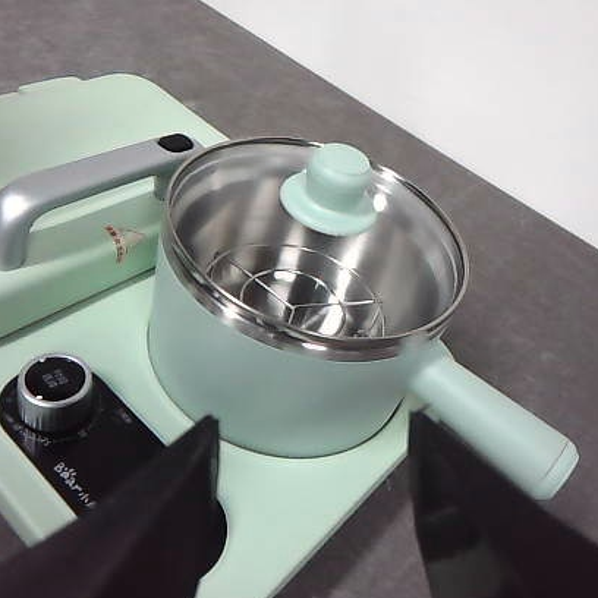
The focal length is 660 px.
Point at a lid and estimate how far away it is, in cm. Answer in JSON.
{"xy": [311, 246], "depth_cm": 39.0}
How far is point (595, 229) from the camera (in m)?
0.686
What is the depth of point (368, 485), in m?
0.342
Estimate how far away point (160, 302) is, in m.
0.330
